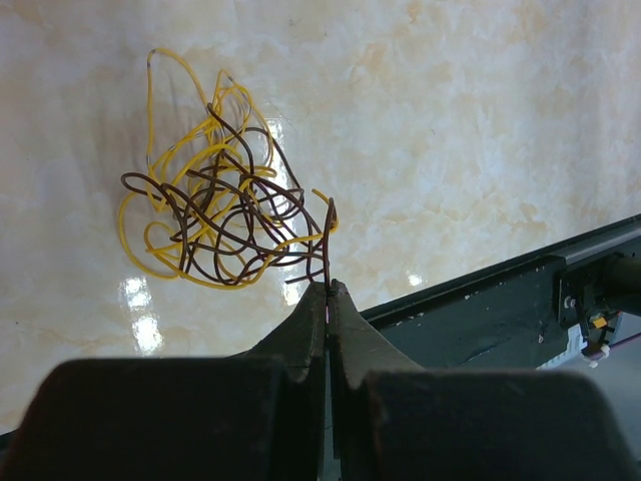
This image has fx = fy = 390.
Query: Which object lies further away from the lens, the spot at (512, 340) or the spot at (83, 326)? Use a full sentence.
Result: Of the spot at (512, 340) and the spot at (83, 326), the camera is farther from the spot at (512, 340).
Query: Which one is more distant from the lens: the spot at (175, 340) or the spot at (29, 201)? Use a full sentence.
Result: Ranking the spot at (175, 340) and the spot at (29, 201) by depth, the farther comes out as the spot at (175, 340).
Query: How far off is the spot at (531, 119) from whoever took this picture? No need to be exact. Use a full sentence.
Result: The estimated depth of the spot at (531, 119) from the camera is 35 centimeters.
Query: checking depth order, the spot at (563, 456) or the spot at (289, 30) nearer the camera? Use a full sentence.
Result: Checking the spot at (563, 456) against the spot at (289, 30), the one with less depth is the spot at (563, 456).
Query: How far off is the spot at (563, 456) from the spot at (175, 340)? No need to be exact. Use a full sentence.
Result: The vector from the spot at (175, 340) to the spot at (563, 456) has a length of 23 centimeters.
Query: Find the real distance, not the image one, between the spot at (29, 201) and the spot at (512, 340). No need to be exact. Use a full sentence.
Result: The spot at (29, 201) and the spot at (512, 340) are 40 centimeters apart.
